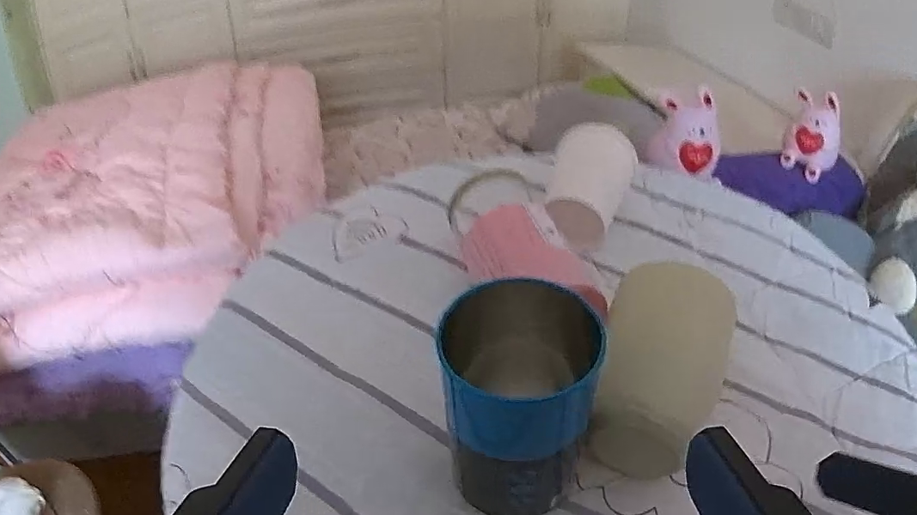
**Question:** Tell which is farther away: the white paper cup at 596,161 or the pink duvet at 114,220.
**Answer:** The pink duvet.

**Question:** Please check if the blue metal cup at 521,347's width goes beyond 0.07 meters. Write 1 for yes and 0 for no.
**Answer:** 0

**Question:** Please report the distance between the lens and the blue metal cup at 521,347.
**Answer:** 0.226 meters.

